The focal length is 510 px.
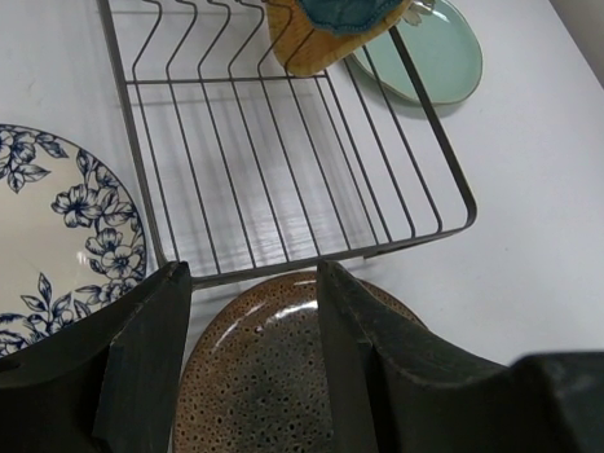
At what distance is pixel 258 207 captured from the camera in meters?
0.453

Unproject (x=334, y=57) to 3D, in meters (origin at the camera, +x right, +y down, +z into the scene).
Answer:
(0.029, -0.154, 0.460)

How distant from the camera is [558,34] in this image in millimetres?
757

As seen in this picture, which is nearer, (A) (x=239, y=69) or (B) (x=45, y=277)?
(B) (x=45, y=277)

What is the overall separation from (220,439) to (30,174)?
246 mm

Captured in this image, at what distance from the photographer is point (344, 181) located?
0.501 m

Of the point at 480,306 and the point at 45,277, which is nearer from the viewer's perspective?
the point at 45,277

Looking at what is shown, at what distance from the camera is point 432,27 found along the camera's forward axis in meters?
0.641

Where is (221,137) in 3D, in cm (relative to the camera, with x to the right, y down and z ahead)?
(-7.5, -8.3, 46.7)

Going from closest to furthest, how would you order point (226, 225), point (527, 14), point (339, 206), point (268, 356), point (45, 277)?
point (45, 277), point (268, 356), point (226, 225), point (339, 206), point (527, 14)

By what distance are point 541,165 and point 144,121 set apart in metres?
0.466

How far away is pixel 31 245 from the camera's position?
0.362 meters

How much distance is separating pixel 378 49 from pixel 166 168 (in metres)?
0.303

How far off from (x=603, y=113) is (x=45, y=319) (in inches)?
29.02

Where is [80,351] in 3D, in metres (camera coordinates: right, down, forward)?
(-0.036, 0.020, 0.080)

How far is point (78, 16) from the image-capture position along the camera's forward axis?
1.508 ft

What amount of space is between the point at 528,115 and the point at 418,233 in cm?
26.5

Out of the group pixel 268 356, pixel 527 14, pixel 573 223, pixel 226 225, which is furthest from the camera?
pixel 527 14

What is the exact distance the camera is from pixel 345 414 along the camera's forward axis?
96 millimetres

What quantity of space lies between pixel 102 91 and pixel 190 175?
4.34 inches

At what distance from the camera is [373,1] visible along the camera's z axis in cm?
39.1

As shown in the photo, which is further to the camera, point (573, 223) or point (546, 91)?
point (546, 91)

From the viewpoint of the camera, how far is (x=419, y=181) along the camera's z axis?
53.9 cm
